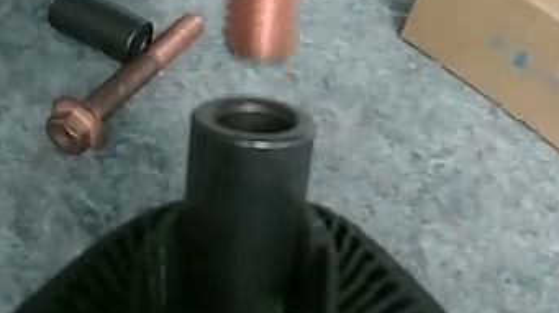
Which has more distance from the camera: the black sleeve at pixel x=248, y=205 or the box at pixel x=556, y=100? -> The box.
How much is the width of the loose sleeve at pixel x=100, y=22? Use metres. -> 0.018 metres.
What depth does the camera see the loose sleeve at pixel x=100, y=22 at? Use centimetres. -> 26.2 centimetres.
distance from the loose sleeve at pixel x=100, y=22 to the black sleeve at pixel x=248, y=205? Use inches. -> 6.6 inches.
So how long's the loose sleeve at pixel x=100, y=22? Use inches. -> 1.5 inches.
